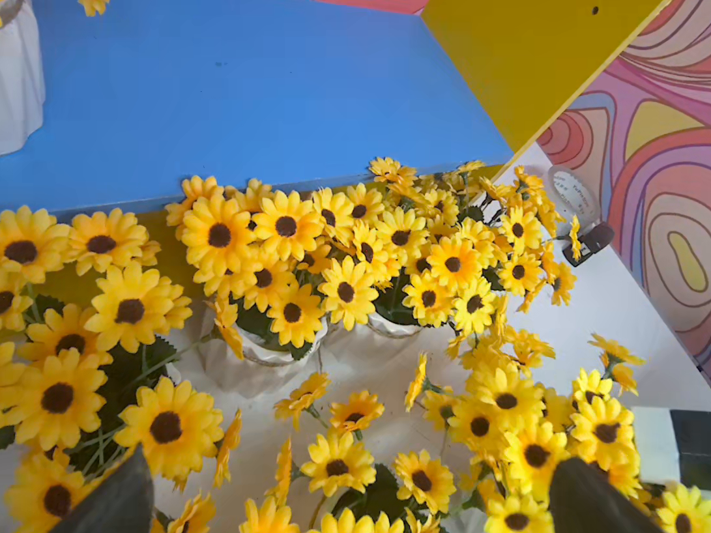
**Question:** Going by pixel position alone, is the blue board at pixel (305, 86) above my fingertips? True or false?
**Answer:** True.

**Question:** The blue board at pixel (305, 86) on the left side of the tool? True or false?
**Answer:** True.

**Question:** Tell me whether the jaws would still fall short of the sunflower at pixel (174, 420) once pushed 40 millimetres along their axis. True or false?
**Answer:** True.

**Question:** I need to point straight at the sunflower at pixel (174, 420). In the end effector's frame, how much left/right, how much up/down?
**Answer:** Move 76 millimetres left and 66 millimetres down.

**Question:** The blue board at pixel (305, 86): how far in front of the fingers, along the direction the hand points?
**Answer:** 305 millimetres.

